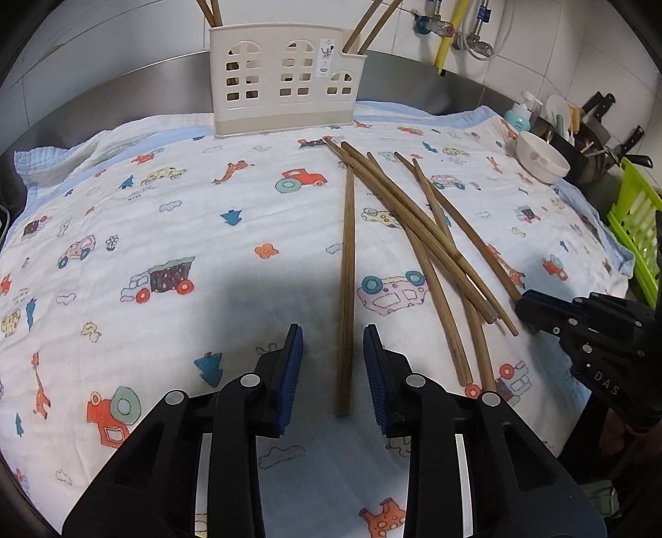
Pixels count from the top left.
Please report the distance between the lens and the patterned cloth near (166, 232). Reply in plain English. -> The scene depth at the patterned cloth near (166, 232) is 158 mm.
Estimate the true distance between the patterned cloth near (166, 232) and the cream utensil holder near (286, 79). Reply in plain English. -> A straight line from the patterned cloth near (166, 232) to the cream utensil holder near (286, 79) would be 215 mm long.
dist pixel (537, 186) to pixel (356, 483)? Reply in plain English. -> The distance of pixel (537, 186) from pixel (356, 483) is about 494 mm.
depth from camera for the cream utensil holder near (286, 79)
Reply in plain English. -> Along the camera's viewing axis, the cream utensil holder near (286, 79) is 231 mm out.
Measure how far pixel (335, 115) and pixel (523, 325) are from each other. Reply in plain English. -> The 3D distance between pixel (335, 115) and pixel (523, 325) comes to 322 mm.
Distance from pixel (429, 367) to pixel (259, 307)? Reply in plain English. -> The distance separating pixel (259, 307) and pixel (429, 367) is roughly 99 mm.
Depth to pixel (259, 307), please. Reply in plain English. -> The camera sees pixel (259, 307) at a depth of 135 mm.
